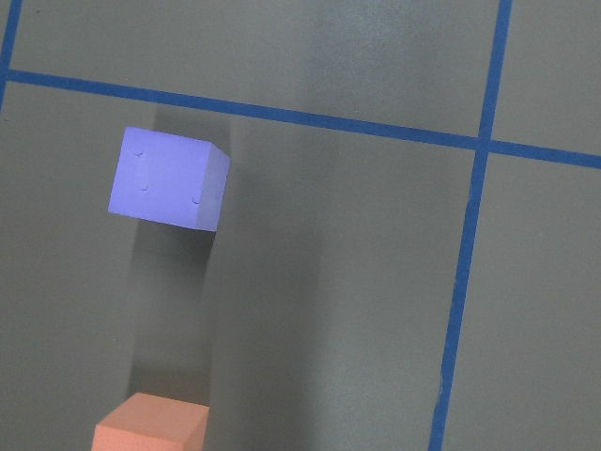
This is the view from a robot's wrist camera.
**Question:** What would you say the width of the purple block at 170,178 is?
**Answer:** Roughly 0.079 metres.

